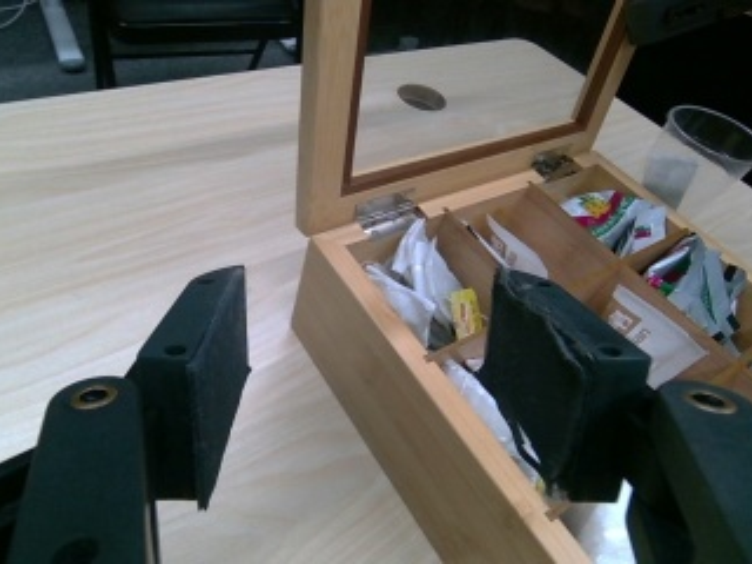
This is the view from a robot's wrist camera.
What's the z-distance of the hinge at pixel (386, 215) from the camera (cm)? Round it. 26 cm
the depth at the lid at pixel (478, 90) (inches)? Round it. 11 in
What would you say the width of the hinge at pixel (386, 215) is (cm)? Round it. 2 cm
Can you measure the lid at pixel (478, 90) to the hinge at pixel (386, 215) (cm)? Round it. 9 cm
